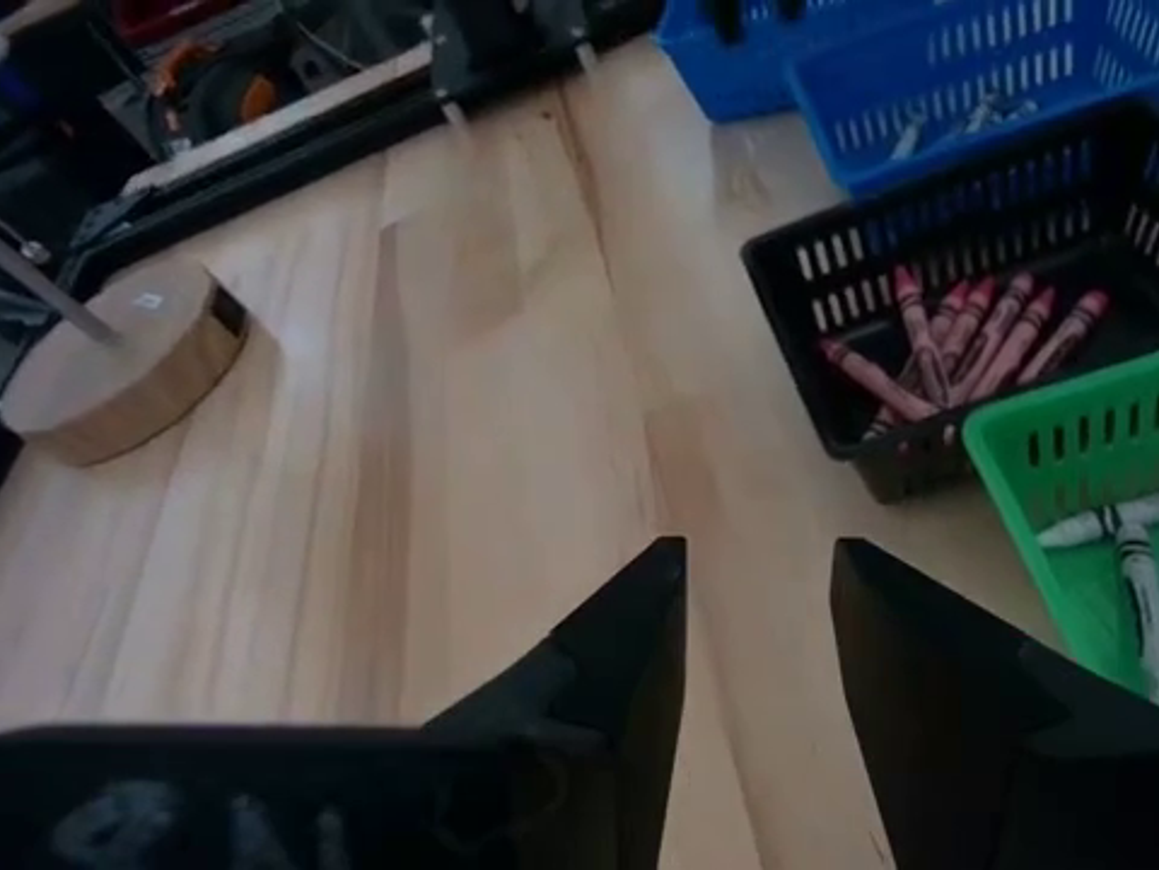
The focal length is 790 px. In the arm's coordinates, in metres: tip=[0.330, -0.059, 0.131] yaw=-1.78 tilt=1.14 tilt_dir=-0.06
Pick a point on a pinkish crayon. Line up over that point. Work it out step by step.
Pinkish crayon: pixel (1090, 305)
Where the gripper would land: (897, 862)
Offset right in the image ≈ 0.102 m
Offset up in the image ≈ 0.170 m
Image right, in the arm's axes = (cos(yaw), sin(yaw)) = (cos(-1.78), sin(-1.78)) = (-0.208, -0.978)
Image up, in the arm's axes = (-sin(yaw), cos(yaw)) = (0.978, -0.208)
Move = offset right × image right + offset up × image up = 0.102 × (-0.208, -0.978) + 0.170 × (0.978, -0.208) = (0.145, -0.135) m
New position = tip + move = (0.330, -0.059) + (0.145, -0.135) = (0.475, -0.194) m
Length of the move = √(0.145² + (-0.135)²) = 0.198 m
Lined up already (within 0.02 m)? 0.198 ≥ 0.02, so no
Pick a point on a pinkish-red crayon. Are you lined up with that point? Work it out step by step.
Pinkish-red crayon: pixel (860, 363)
Where the gripper would land: (897, 862)
Offset right in the image ≈ 0.018 m, after correcting for the viewing angle (in raw pixels, the point is left of the landing spot)
Offset up in the image ≈ 0.159 m
Image right, in the arm's axes = (cos(yaw), sin(yaw)) = (cos(-1.78), sin(-1.78)) = (-0.208, -0.978)
Image up, in the arm's axes = (-sin(yaw), cos(yaw)) = (0.978, -0.208)
Move = offset right × image right + offset up × image up = 0.018 × (-0.208, -0.978) + 0.159 × (0.978, -0.208) = (0.152, -0.051) m
New position = tip + move = (0.330, -0.059) + (0.152, -0.051) = (0.482, -0.110) m
Length of the move = √(0.152² + (-0.051)²) = 0.160 m
Lined up (within 0.02 m)? 0.160 ≥ 0.02, so no
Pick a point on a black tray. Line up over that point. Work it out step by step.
Black tray: pixel (1116, 206)
Where the gripper would land: (897, 862)
Offset right in the image ≈ 0.126 m
Offset up in the image ≈ 0.213 m
Image right, in the arm's axes = (cos(yaw), sin(yaw)) = (cos(-1.78), sin(-1.78)) = (-0.208, -0.978)
Image up, in the arm's axes = (-sin(yaw), cos(yaw)) = (0.978, -0.208)
Move = offset right × image right + offset up × image up = 0.126 × (-0.208, -0.978) + 0.213 × (0.978, -0.208) = (0.182, -0.168) m
New position = tip + move = (0.330, -0.059) + (0.182, -0.168) = (0.512, -0.227) m
Length of the move = √(0.182² + (-0.168)²) = 0.248 m
Lined up already (within 0.02 m)? 0.248 ≥ 0.02, so no
